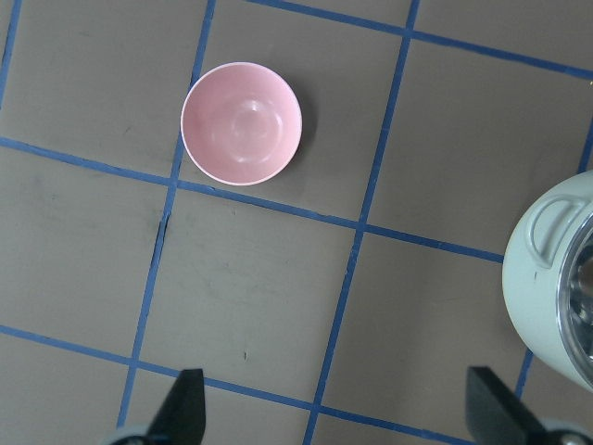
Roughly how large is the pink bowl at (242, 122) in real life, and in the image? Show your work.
Actual size ≈ 13.4 cm
Edge pixels: (241, 62), (241, 184)
Size in the image = 184 − 62 = 122 px
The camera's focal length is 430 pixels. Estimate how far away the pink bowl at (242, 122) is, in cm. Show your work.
Distance from the camera = focal length × actual size ÷ size in the image = 430 × 13.4 ÷ 122 = 47.2 cm
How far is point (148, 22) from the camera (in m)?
0.527
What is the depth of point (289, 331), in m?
0.542
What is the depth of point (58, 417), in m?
0.563
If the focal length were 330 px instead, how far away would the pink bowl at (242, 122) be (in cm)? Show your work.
Distance from the camera = focal length × actual size ÷ size in the image = 330 × 13.4 ÷ 122 = 36.2 cm
